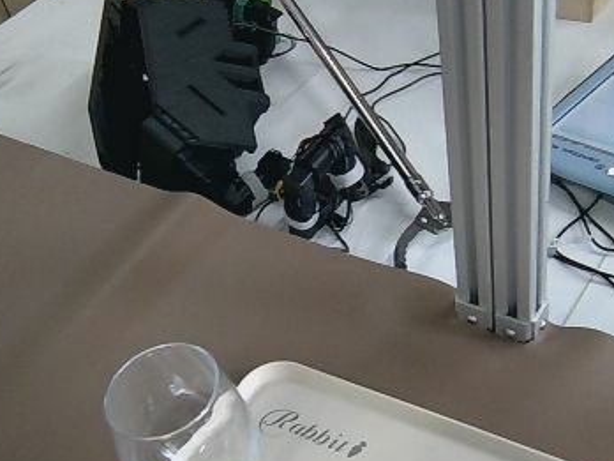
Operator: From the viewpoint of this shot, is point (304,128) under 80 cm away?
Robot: no
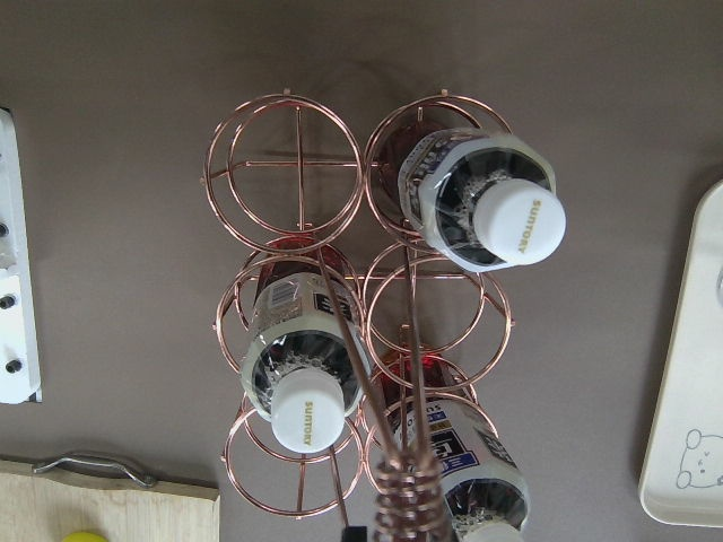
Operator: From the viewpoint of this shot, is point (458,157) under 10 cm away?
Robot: no
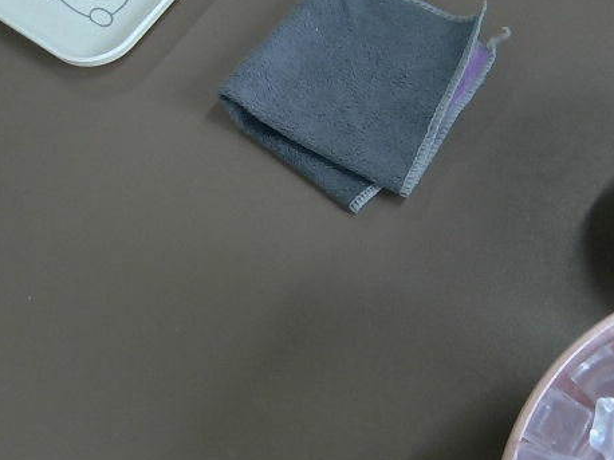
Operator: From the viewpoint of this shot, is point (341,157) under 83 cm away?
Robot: yes
